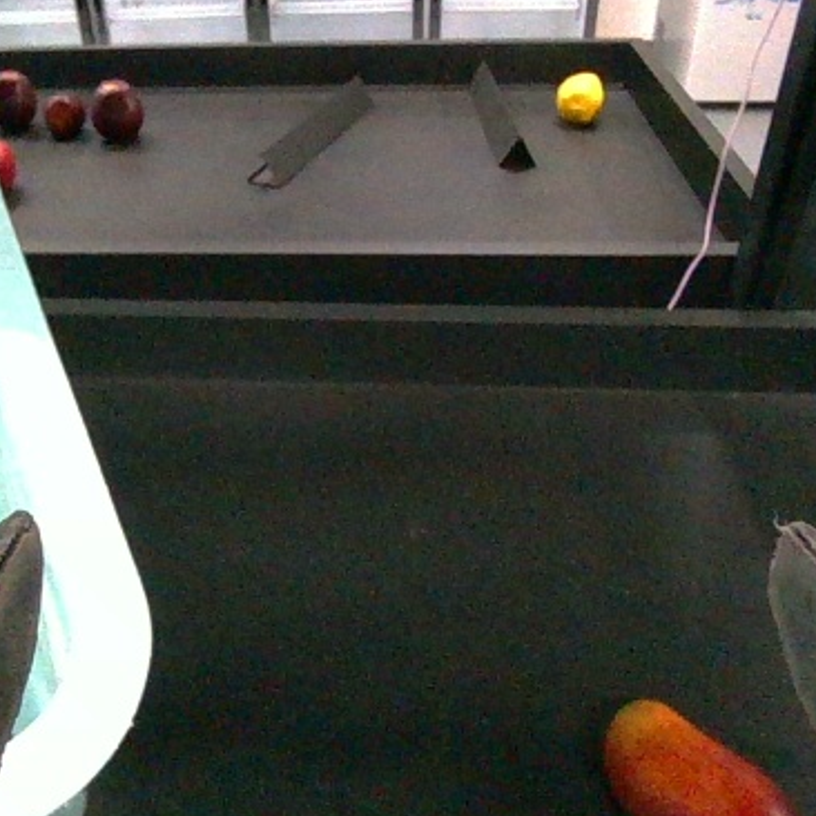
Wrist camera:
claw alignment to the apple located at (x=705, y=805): 17cm to the right, 34cm down
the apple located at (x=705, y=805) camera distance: 43cm
